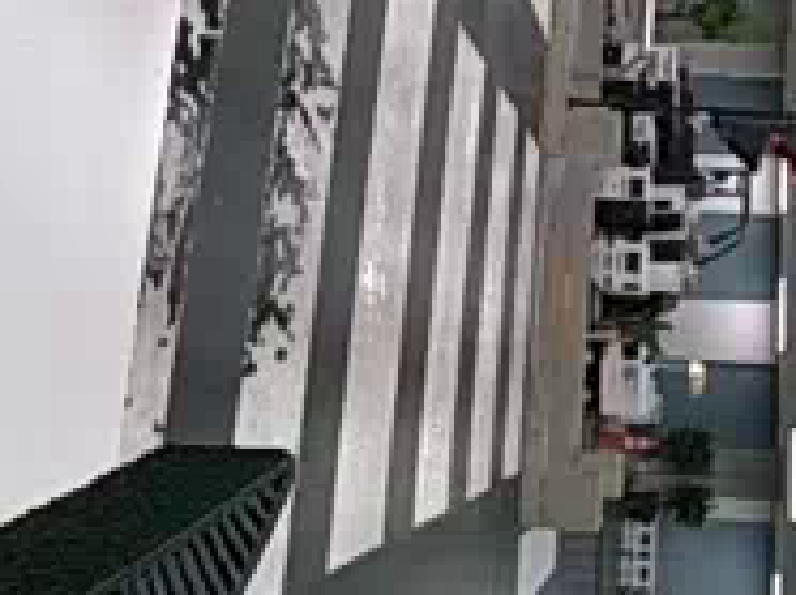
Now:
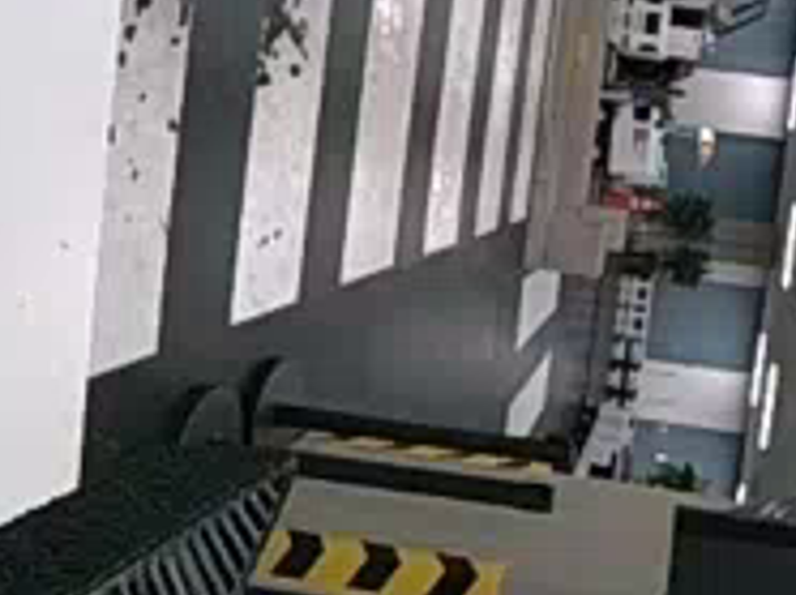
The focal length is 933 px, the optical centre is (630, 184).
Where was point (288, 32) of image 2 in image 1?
[274, 317]
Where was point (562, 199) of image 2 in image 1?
[555, 447]
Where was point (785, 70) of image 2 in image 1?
[768, 293]
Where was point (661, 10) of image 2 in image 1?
[640, 248]
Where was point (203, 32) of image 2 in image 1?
[190, 328]
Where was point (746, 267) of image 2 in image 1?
[752, 501]
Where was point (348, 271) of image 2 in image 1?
[335, 557]
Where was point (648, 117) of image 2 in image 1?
[636, 354]
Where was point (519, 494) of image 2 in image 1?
out of view
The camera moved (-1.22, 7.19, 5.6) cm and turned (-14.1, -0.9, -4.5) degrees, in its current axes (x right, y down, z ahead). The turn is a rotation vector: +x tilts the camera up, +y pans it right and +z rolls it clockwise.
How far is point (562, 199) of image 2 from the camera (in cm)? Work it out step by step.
Match in image 1: (555, 447)
Lens distortion: small
With the camera's turn undone = (555, 447) rotated by (14.1, 0.9, 4.5) degrees = (561, 205)
Shift in y = 205 - 199 = 6 px, too small to triangulate
Depth by eye: about 710.7 cm
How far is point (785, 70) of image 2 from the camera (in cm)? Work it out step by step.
Match in image 1: (768, 293)
Lens distortion: small
With the camera's turn undone = (768, 293) rotated by (14.1, 0.9, 4.5) degrees = (783, 74)
Shift in y = 74 - 70 = 4 px, too small to triangulate
Depth by eye: about 1336.6 cm
